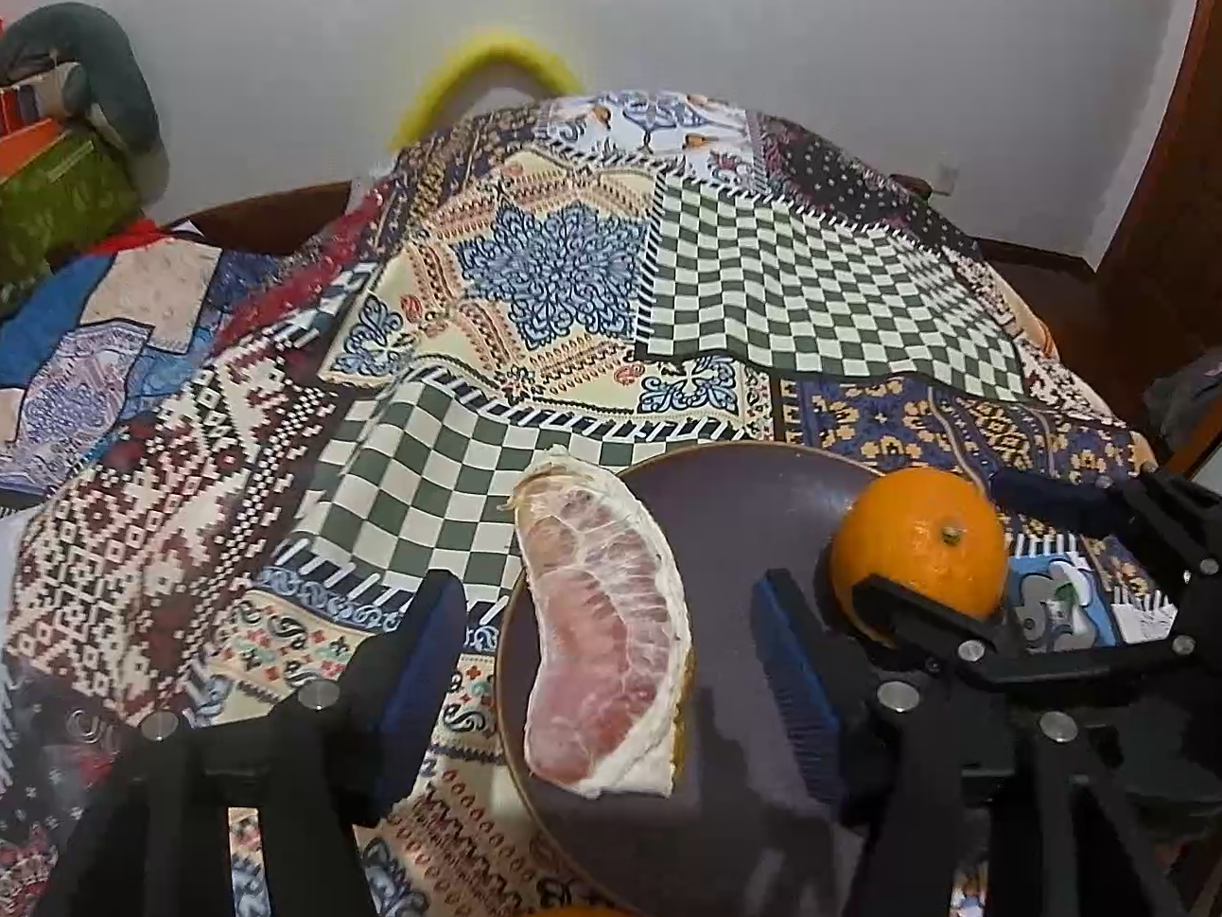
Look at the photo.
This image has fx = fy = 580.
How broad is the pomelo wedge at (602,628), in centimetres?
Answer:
4.8 cm.
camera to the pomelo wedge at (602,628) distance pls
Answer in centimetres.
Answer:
17.3 cm.
